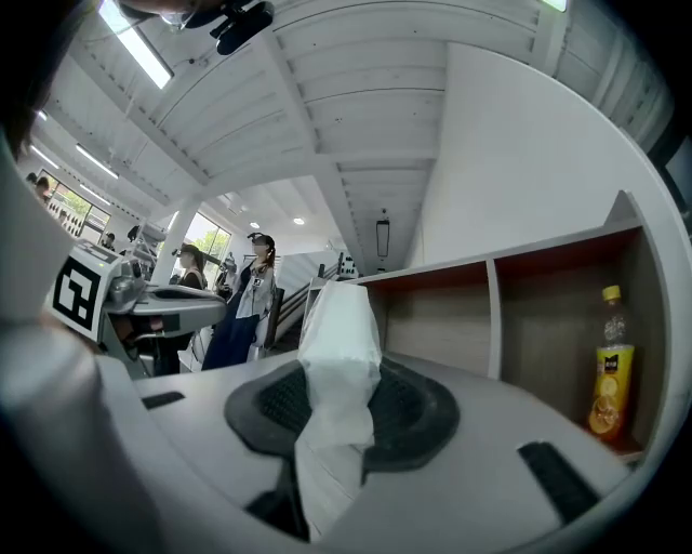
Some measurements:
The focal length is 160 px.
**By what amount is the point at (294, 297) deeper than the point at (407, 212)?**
1.39 m

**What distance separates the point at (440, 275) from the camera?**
0.29 m

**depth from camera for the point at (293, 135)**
1.40 m

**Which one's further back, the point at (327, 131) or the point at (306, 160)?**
The point at (306, 160)

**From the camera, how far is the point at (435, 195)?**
1.51 m

